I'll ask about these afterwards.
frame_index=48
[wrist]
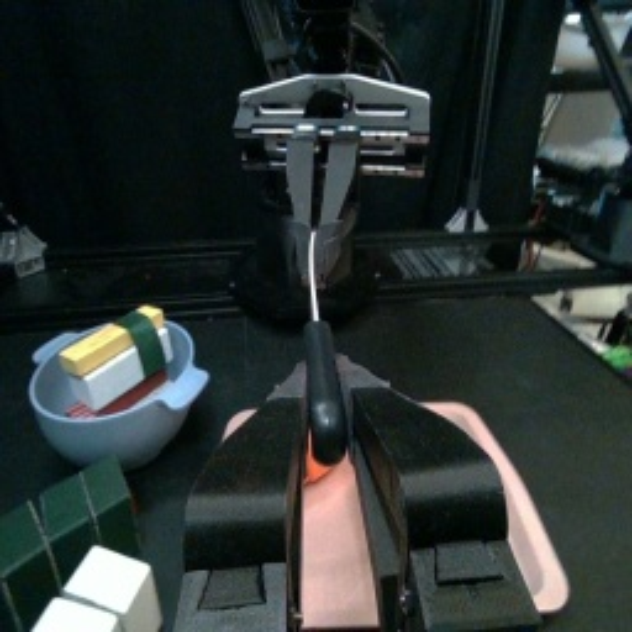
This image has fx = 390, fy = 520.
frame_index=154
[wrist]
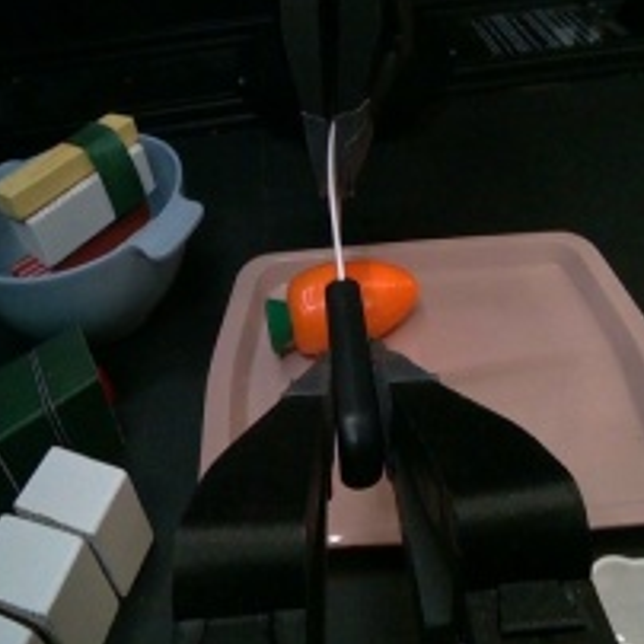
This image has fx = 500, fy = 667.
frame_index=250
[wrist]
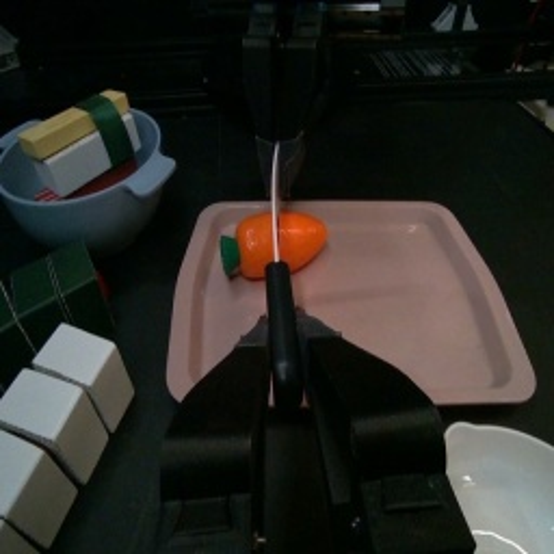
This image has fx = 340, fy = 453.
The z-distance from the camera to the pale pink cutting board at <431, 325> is 25 cm.
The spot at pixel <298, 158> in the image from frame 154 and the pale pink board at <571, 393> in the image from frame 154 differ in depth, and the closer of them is the pale pink board at <571, 393> in the image from frame 154.
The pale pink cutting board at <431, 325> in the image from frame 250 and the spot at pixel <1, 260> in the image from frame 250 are 38 cm apart.
